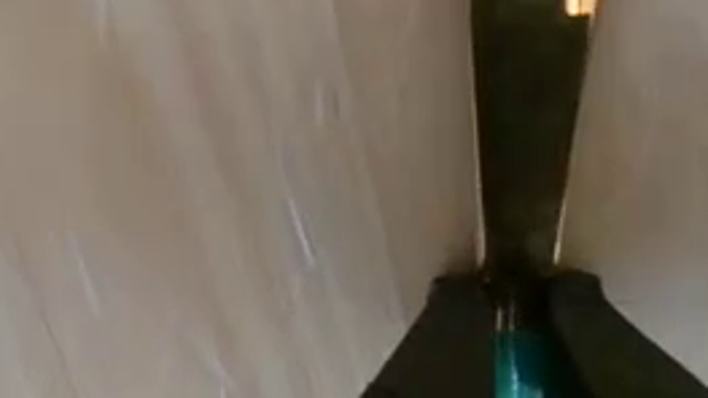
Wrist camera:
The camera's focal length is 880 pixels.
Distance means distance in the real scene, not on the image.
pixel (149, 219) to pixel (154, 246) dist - 0.3 cm.
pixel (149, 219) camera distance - 9.7 cm.
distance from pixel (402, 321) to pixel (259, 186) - 2.2 cm.
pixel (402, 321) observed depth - 9.7 cm.
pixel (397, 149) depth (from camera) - 9.0 cm.
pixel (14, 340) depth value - 10.6 cm.
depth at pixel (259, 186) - 9.4 cm.
